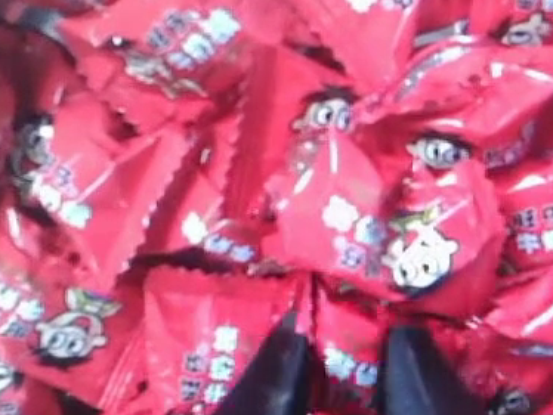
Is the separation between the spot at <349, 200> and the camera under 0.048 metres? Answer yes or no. no
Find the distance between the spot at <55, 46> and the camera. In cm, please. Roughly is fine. around 14 centimetres
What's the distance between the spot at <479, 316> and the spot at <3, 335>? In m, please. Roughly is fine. around 0.08 metres
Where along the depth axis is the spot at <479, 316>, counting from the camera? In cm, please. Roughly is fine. around 12 centimetres
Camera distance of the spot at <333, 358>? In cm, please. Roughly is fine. around 12 centimetres
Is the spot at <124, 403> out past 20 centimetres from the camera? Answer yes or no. no
